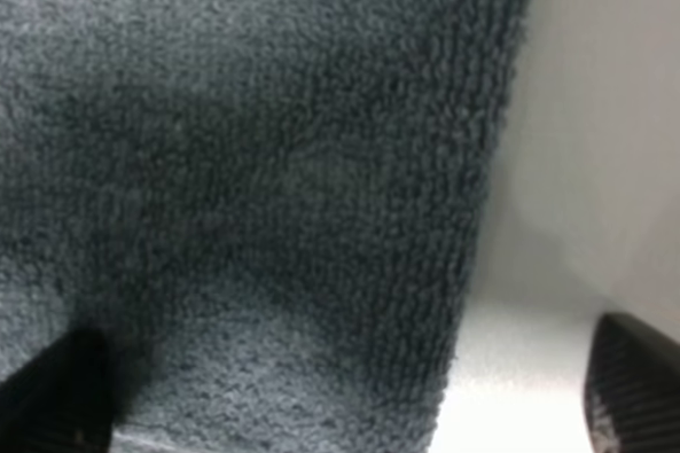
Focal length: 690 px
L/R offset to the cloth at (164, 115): 28 mm to the left
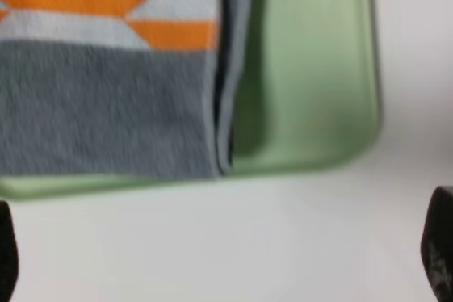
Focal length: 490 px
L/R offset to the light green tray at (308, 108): 62 mm to the right
